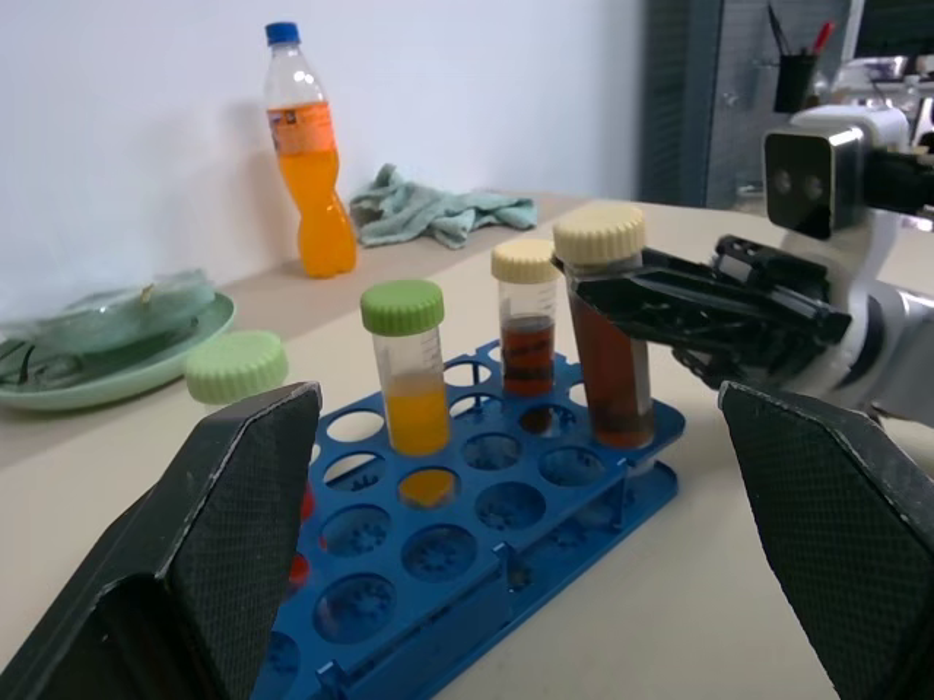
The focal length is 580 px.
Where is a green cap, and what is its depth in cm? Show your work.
Pixel: (406, 306)
Endpoints: (361, 308), (442, 308)
Span in the image = 442 - 361 = 81 px
Physical span ≈ 3.2 cm
Distance from the camera = focal length × physical span / span in the image = 580 × 3.2 / 81 = 22.9 cm
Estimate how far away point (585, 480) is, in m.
0.241
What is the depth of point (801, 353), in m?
0.215
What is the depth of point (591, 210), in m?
0.222
